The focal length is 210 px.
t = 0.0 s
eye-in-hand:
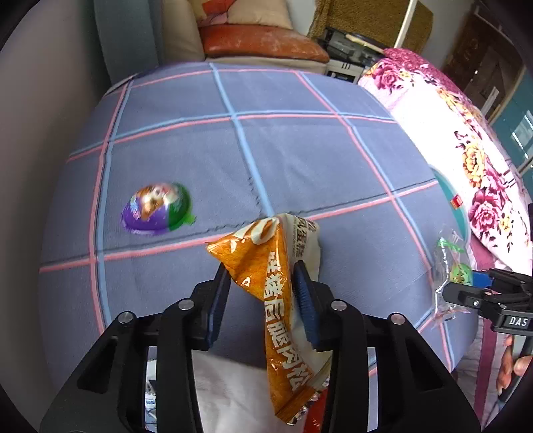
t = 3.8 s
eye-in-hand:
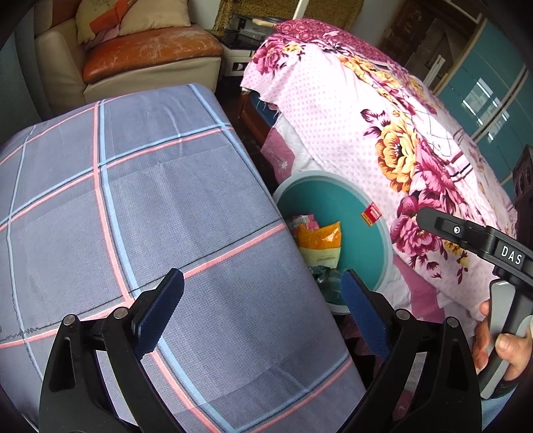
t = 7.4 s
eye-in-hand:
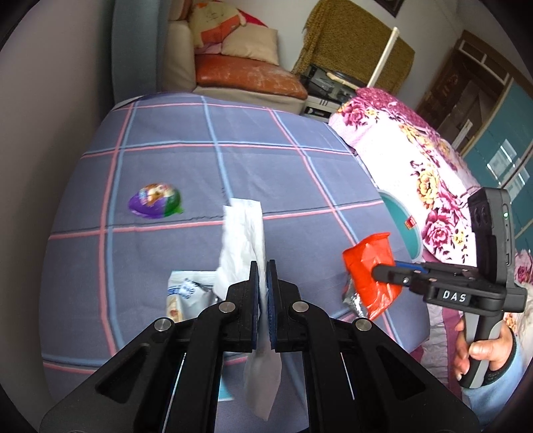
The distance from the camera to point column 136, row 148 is 28.1 cm.
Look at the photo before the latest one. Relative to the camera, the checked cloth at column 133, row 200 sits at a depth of 17.8 cm.
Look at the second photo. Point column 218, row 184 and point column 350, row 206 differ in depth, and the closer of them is point column 218, row 184.
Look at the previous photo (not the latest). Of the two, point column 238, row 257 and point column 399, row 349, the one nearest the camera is point column 399, row 349.
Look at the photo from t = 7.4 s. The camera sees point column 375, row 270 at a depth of 18.0 cm.
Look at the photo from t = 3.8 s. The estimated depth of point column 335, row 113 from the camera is 35.1 cm.
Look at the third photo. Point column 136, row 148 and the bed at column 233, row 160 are 16.8 cm apart.
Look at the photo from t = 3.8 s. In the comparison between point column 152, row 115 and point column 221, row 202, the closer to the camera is point column 221, row 202.
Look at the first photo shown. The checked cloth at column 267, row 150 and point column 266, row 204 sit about 7.1 cm from each other.
